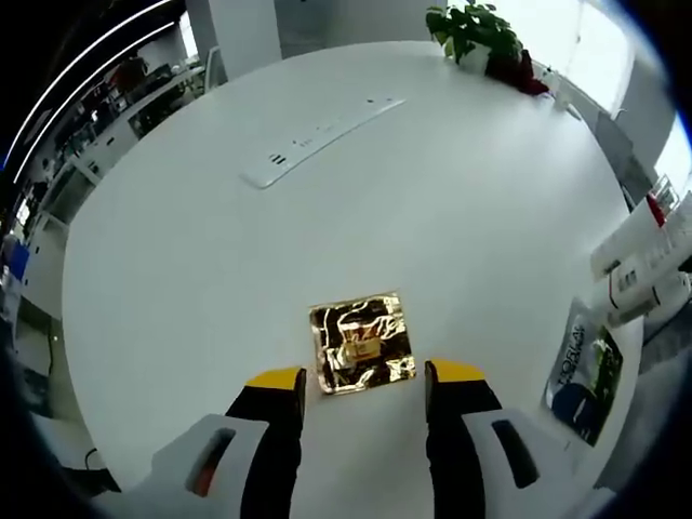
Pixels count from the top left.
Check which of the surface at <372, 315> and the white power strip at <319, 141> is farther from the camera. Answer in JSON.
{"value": "white power strip at <319, 141>"}
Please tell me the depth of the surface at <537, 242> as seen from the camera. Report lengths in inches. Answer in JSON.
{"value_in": 7.1}
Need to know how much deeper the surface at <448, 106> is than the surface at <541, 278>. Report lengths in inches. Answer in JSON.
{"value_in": 6.2}
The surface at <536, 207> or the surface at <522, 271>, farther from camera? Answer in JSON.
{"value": "surface at <536, 207>"}
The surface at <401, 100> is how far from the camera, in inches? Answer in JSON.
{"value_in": 12.7}
